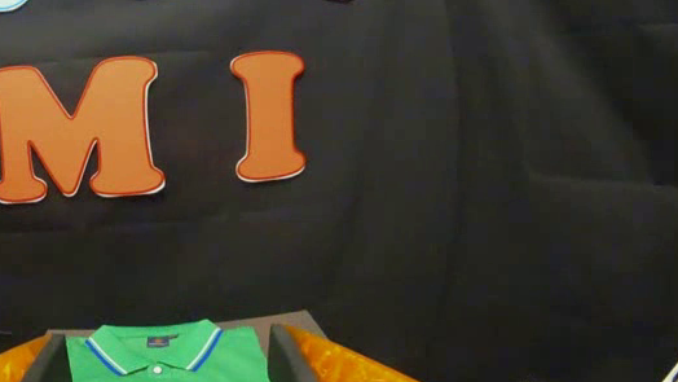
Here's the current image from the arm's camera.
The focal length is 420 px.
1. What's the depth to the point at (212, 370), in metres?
0.442 metres.
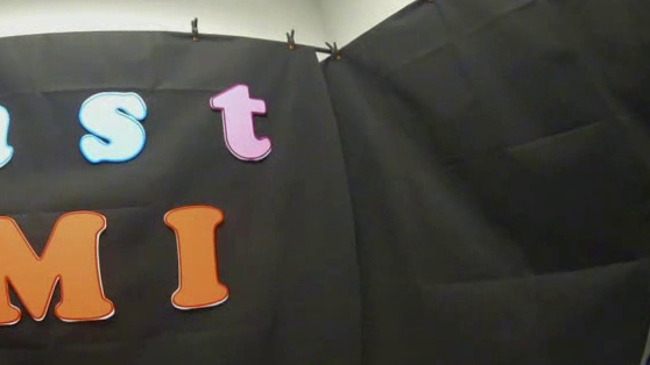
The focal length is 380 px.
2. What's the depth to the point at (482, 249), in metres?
1.021 metres.
